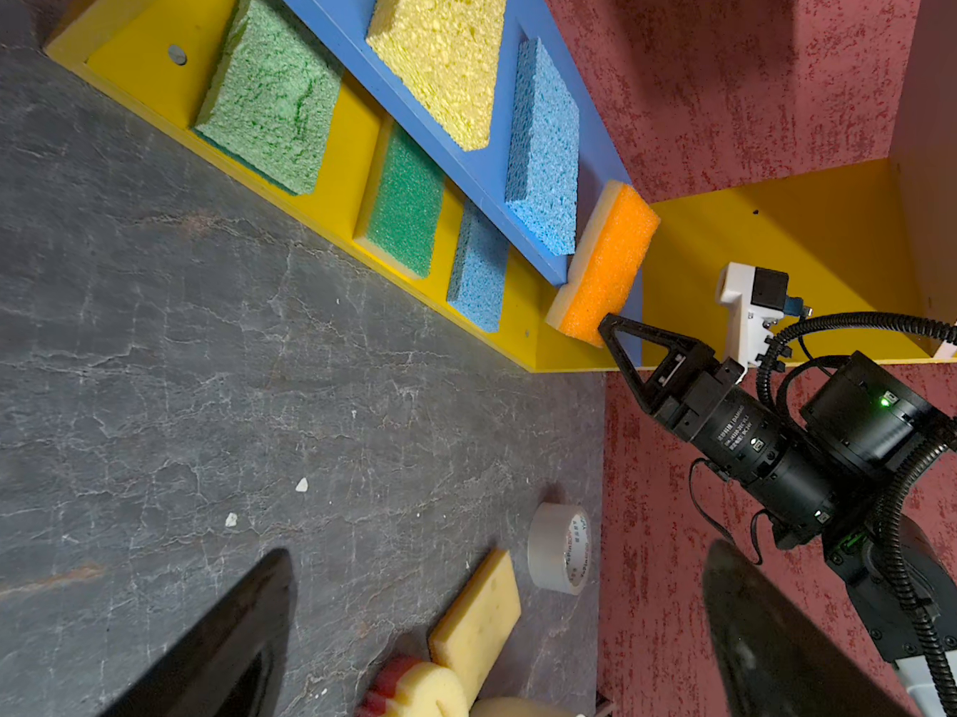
> Suppose the tan sponge seen at (436, 26) gets packed so it sits right over the light green sponge seen at (265, 115). In the photo, does the tan sponge seen at (436, 26) move right or left?
left
> Would pushing the light green sponge seen at (265, 115) toward the gripper mean moving it rightward in the camera's view?
yes
